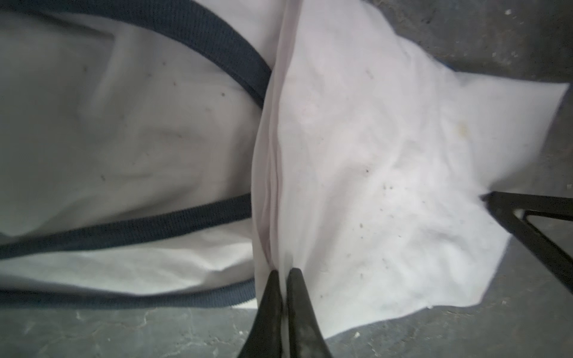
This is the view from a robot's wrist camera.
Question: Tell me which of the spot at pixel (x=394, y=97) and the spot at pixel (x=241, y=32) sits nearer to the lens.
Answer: The spot at pixel (x=241, y=32).

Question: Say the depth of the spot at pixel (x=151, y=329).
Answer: About 0.124 meters.

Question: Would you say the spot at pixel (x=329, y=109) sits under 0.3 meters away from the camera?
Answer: Yes.

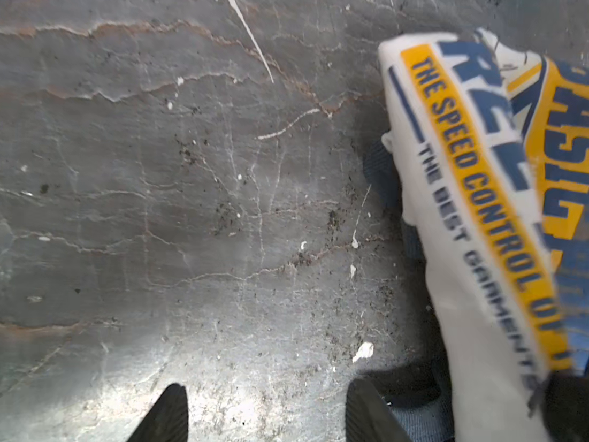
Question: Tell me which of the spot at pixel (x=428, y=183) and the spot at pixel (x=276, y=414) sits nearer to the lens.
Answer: The spot at pixel (x=428, y=183).

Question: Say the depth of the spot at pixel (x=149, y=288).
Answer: About 0.130 meters.

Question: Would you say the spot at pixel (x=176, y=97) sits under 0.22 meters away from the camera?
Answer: Yes.

